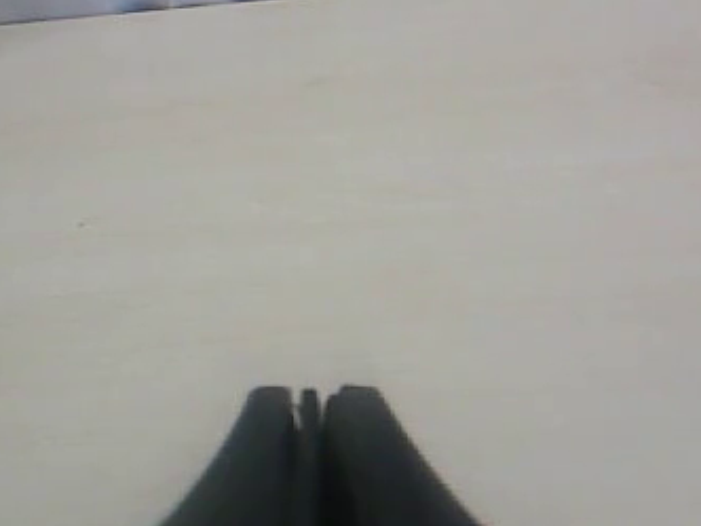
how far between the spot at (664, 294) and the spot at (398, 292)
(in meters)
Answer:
Approx. 0.103 m
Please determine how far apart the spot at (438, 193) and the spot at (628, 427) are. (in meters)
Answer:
Approx. 0.161 m
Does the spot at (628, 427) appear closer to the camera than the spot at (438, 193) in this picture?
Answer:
Yes
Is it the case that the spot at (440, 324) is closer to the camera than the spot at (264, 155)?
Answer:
Yes
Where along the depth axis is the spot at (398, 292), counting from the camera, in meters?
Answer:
Approx. 0.421 m
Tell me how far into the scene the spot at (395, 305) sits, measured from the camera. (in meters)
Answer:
Approx. 0.415 m
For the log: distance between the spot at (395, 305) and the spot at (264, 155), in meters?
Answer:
Approx. 0.138 m
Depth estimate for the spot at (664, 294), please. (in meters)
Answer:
Approx. 0.403 m
